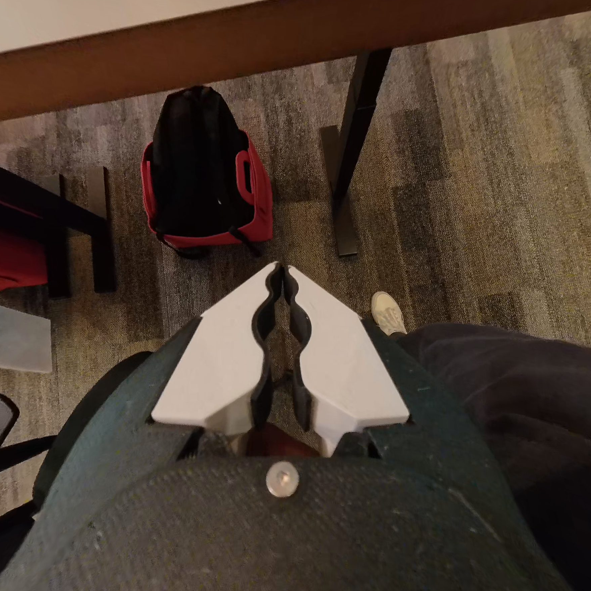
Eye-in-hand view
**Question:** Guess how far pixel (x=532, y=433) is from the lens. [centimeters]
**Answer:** Approx. 19.1 cm

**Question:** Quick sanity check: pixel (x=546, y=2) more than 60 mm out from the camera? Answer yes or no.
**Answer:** Yes

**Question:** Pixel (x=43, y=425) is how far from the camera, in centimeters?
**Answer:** Approx. 109.5 cm

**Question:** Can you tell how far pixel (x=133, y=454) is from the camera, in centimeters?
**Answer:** Approx. 5.6 cm

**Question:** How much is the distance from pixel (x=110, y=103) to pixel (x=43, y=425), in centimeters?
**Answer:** Approx. 144.0 cm

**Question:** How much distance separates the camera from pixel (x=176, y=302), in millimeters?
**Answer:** Approx. 1135 mm

